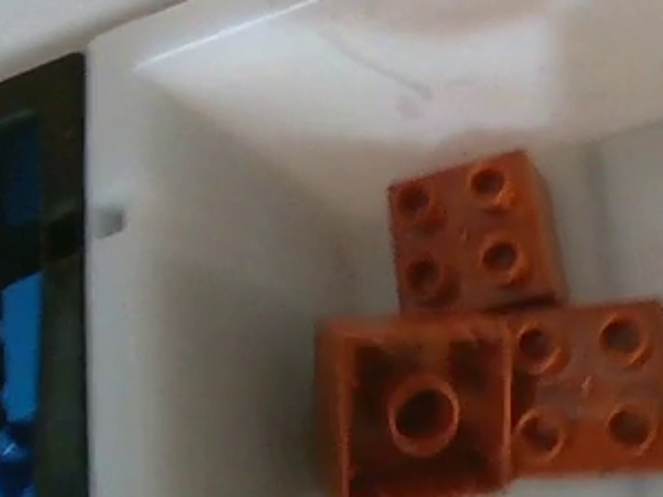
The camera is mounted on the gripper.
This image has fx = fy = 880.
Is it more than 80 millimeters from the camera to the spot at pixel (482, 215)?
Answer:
yep
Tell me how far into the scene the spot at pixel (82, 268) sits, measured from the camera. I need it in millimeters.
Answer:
Somewhere near 144 millimeters.
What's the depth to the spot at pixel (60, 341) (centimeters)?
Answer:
Around 14.2 centimeters.
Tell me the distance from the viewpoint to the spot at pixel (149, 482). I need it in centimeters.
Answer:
The depth is 12.8 centimeters.
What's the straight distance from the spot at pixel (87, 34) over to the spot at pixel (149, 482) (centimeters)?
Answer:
That's roughly 18.5 centimeters.
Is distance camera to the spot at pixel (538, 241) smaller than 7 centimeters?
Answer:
nope
